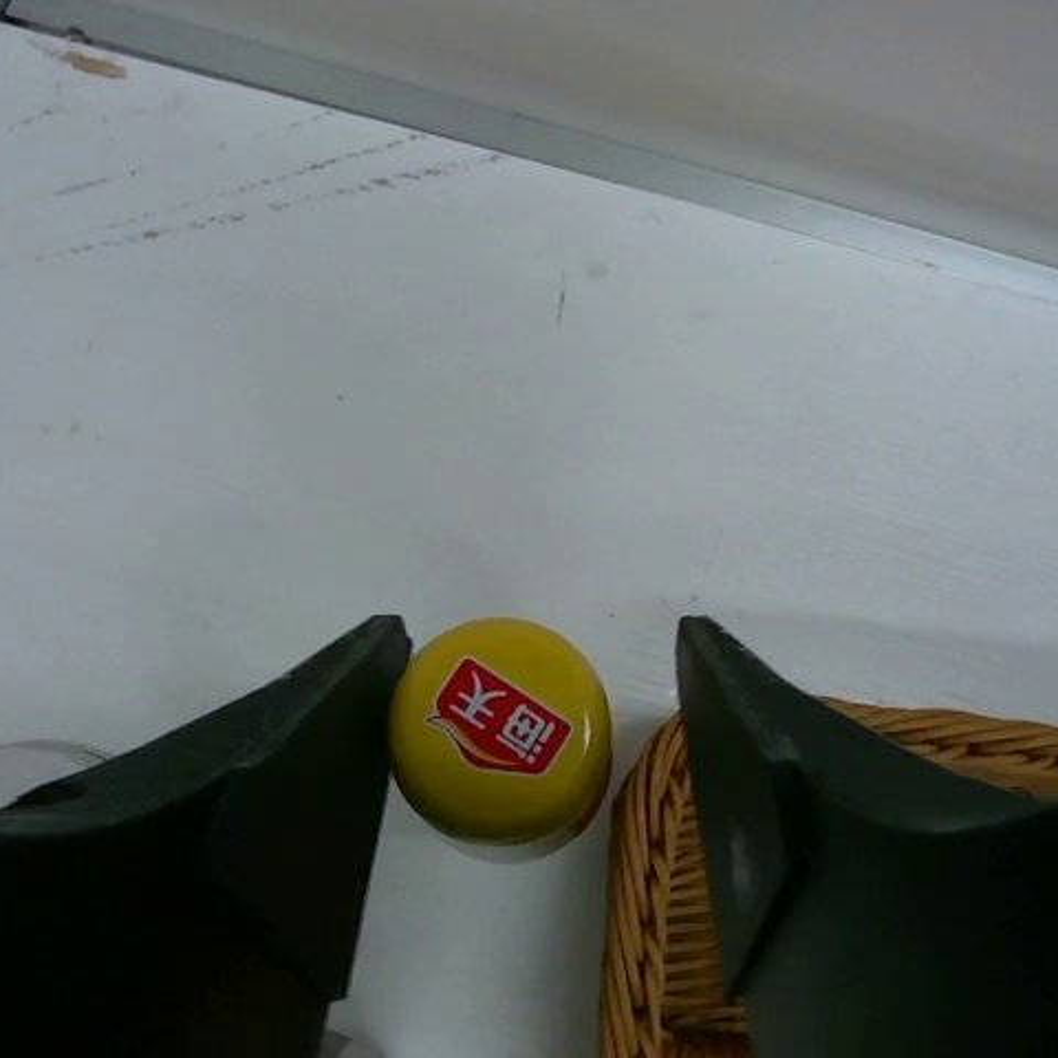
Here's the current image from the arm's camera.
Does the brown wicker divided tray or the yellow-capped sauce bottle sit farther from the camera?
the brown wicker divided tray
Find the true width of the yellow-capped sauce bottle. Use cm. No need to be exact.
3 cm
